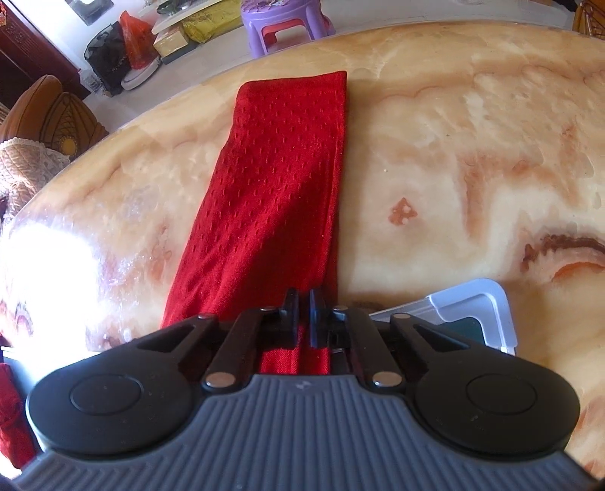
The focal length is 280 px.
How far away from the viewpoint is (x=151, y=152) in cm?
26.2

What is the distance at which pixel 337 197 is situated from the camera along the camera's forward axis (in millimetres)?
188

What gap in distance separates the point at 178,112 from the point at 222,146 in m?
0.10

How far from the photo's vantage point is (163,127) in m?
0.27

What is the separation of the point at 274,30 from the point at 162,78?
794mm

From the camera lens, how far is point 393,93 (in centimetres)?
21.0

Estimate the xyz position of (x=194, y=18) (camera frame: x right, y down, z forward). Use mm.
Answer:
(-566, -1095, 1066)

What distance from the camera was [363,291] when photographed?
0.548ft

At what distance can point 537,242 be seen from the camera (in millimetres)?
144

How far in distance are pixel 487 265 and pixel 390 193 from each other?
0.08 m

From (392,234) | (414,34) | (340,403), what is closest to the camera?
(340,403)

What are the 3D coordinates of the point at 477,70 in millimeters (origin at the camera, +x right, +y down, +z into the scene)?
(165, -153, 199)

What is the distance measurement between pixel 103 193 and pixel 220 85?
0.603ft

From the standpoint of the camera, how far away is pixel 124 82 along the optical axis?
120.8 centimetres

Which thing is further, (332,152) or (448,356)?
(332,152)

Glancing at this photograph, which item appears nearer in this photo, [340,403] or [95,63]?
[340,403]

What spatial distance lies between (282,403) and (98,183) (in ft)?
1.15

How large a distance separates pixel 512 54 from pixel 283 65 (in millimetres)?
255

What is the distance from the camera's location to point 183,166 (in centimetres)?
24.0

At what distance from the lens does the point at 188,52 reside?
120.7 centimetres

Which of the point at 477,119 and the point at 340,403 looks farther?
the point at 477,119

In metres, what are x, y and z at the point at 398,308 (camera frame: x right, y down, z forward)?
(0.050, 0.042, 0.141)

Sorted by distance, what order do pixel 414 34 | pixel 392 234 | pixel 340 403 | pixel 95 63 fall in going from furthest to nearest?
pixel 95 63
pixel 414 34
pixel 392 234
pixel 340 403
